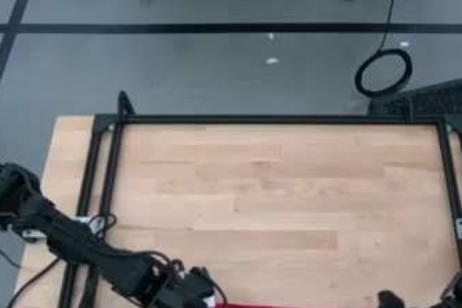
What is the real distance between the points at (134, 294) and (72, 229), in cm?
14.4
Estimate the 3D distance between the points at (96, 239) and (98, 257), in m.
0.029
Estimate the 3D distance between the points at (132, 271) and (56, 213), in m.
0.149
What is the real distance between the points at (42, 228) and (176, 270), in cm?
30.6
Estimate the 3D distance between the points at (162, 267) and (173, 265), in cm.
16.1
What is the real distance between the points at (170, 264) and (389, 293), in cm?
44.5
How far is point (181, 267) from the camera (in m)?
0.910
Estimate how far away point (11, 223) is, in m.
0.680
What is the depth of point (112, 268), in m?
0.708
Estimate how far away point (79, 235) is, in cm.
68.7
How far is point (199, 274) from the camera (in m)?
0.861
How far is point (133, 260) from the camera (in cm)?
72.3
